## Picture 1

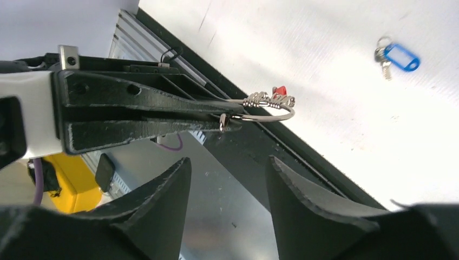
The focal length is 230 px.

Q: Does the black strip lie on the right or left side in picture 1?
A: right
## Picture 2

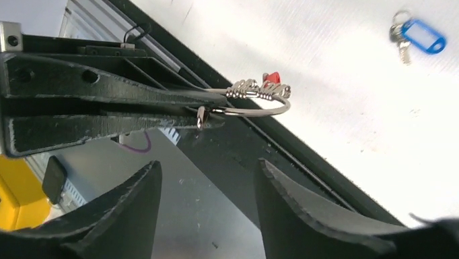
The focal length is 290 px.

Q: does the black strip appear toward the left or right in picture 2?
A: right
